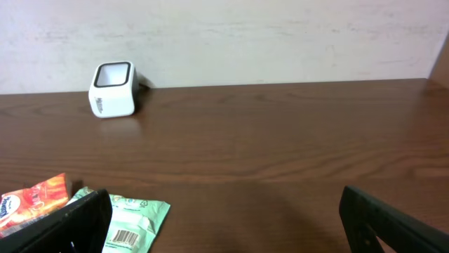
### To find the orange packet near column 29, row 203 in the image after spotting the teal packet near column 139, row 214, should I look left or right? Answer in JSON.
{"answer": "left"}

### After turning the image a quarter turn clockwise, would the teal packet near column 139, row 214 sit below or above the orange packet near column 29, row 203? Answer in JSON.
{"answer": "below"}

